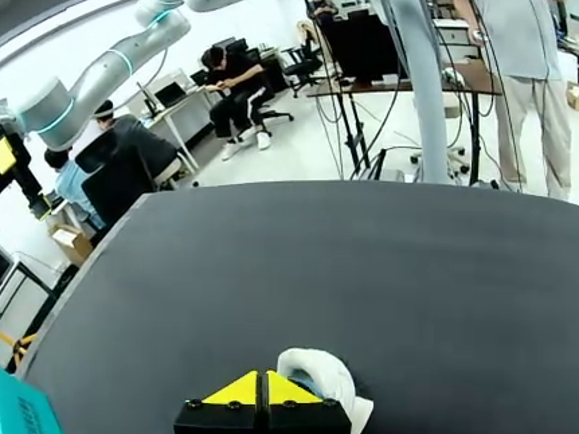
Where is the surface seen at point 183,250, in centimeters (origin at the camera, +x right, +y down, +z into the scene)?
(-22.0, 6.6, 55.7)

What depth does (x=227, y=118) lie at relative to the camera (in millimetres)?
2888

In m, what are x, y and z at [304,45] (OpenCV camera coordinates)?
(0.263, -2.494, 3.550)

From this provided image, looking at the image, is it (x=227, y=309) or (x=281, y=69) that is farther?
(x=281, y=69)

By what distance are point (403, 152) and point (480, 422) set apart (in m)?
1.994

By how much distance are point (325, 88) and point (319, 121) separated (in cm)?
180.7

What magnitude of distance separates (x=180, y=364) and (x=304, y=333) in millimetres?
188

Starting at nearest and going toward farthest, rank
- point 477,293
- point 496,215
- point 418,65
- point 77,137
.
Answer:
point 477,293 < point 496,215 < point 77,137 < point 418,65

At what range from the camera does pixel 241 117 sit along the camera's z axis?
291.3 cm

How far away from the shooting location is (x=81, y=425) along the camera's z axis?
289 mm

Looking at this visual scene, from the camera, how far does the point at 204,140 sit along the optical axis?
12.732 ft

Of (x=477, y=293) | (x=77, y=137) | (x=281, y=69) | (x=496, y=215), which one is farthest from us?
(x=281, y=69)

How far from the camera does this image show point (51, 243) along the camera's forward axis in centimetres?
217.4

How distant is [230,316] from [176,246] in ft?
0.861

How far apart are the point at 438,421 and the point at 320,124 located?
113.29 inches

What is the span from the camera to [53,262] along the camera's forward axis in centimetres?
218.1

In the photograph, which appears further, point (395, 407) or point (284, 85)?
point (284, 85)

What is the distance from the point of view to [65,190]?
62.89 inches

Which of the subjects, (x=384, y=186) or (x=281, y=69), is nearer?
(x=384, y=186)

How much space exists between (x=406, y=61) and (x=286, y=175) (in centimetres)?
158.6

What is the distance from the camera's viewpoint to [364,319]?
12.43 inches

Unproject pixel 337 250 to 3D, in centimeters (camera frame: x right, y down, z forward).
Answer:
(7.2, 4.8, 41.4)

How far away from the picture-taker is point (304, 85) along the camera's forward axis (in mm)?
4091
